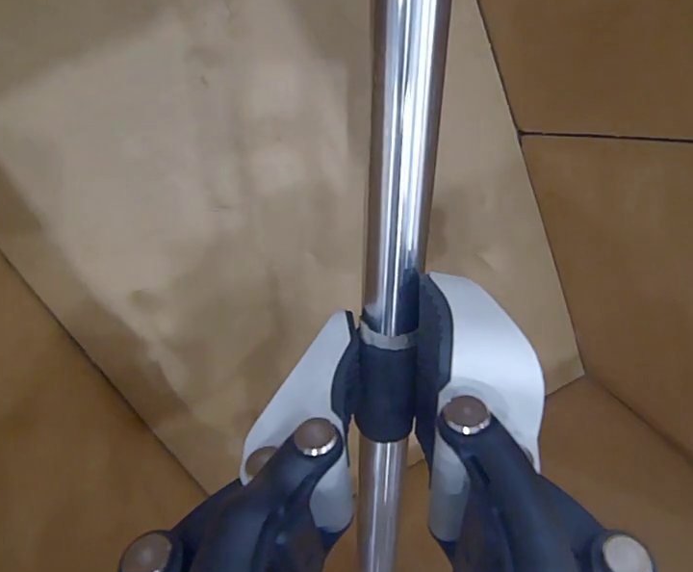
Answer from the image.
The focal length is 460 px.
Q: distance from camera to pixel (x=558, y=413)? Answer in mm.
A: 242 millimeters.
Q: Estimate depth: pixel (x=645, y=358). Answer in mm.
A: 188 millimeters.
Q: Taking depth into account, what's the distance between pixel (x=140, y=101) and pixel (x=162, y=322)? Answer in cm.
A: 9.3 centimeters.
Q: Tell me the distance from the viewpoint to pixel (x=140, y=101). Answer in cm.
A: 18.6 centimeters.
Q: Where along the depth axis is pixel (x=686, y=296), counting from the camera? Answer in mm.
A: 148 millimeters.
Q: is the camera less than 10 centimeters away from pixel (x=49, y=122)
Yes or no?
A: No.
